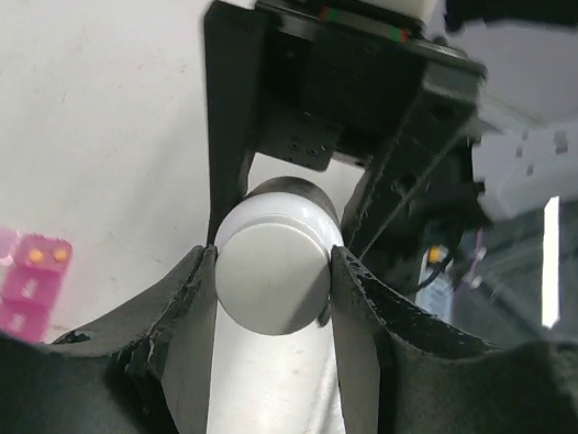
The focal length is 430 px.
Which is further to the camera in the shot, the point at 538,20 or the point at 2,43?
the point at 2,43

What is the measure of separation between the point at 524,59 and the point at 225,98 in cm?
59.9

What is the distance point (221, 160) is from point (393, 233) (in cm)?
31.4

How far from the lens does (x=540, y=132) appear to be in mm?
344

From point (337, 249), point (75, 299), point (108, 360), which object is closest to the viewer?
point (108, 360)

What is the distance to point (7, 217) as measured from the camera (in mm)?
368

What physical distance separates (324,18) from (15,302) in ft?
1.044

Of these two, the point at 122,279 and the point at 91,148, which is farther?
the point at 91,148

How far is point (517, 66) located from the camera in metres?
0.620

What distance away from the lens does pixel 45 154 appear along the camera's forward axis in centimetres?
40.0

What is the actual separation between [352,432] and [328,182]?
402 millimetres

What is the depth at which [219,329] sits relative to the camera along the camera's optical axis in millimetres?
396

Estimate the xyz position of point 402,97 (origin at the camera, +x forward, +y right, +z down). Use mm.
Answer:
(164, 43, -46)

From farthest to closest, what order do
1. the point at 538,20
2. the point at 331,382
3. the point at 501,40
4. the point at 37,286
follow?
the point at 501,40
the point at 331,382
the point at 37,286
the point at 538,20

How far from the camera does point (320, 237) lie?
0.146m

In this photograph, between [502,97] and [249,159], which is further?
[502,97]

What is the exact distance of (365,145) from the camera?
0.211 metres

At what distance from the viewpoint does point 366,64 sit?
0.155 metres

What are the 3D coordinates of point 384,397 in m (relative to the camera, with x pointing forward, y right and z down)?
(0.072, 0.016, 0.030)

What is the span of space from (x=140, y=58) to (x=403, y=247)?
14.18 inches

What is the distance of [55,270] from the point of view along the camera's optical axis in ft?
1.138

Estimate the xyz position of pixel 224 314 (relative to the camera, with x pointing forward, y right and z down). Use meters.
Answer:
(0.402, -0.060, 0.091)
